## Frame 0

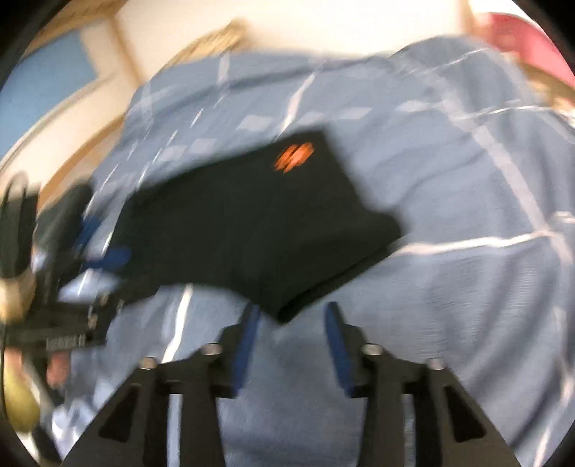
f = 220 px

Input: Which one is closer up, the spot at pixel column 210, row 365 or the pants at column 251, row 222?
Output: the spot at pixel column 210, row 365
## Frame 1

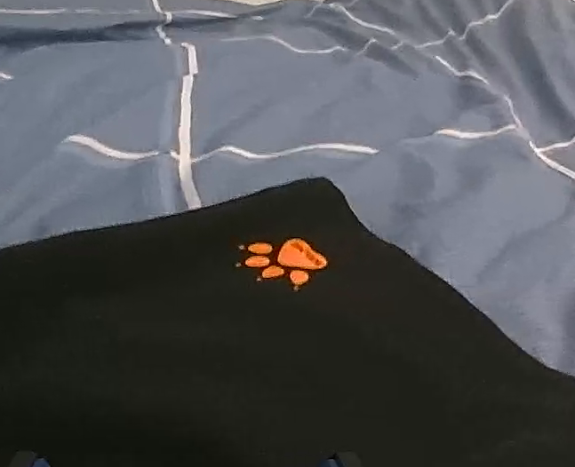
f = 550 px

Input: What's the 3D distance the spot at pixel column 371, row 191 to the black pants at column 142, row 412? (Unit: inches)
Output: roughly 9.1 in
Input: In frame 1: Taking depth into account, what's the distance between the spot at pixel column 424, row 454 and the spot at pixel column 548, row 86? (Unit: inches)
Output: roughly 22.1 in
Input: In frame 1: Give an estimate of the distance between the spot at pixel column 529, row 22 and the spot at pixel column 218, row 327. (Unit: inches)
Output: roughly 28.0 in
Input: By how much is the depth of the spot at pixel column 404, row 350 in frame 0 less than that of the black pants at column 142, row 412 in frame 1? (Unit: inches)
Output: 2.1 in
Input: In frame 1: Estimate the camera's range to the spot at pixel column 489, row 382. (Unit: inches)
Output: roughly 7.5 in
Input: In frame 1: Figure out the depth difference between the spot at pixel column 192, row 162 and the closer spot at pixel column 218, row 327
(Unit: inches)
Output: roughly 6.4 in
